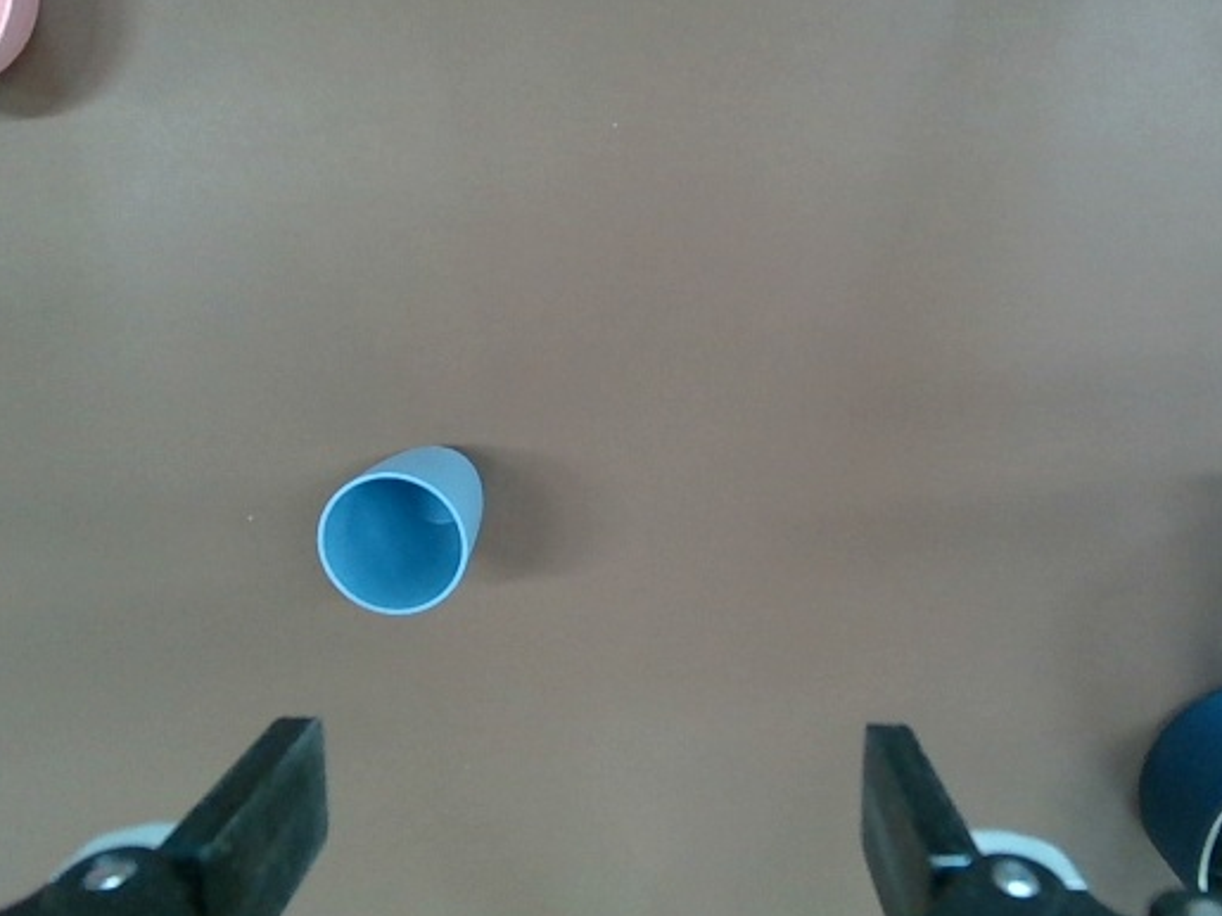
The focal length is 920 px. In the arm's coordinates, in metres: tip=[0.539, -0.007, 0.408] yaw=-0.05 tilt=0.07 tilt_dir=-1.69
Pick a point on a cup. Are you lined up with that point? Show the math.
Cup: at (402, 525)
Spot straight below the gripper: (641, 388)
Error right in the picture ≈ -0.145 m
Error up in the picture ≈ -0.077 m
Picture right, in the arm's axes = (cos(yaw), sin(yaw)) = (cos(-0.05), sin(-0.05)) = (0.999, -0.050)
Picture up, in the arm's axes = (-sin(yaw), cos(yaw)) = (0.050, 0.999)
Move = error right × picture right + error up × picture up = -0.145 × (0.999, -0.050) + (-0.077) × (0.050, 0.999) = (-0.149, -0.070) m
Target = tip + move = (0.539, -0.007) + (-0.149, -0.070) = (0.390, -0.077) m
Length of the move = √((-0.149)² + (-0.070)²) = 0.165 m
Lined up (within 0.02 m)? 0.165 ≥ 0.02, so no
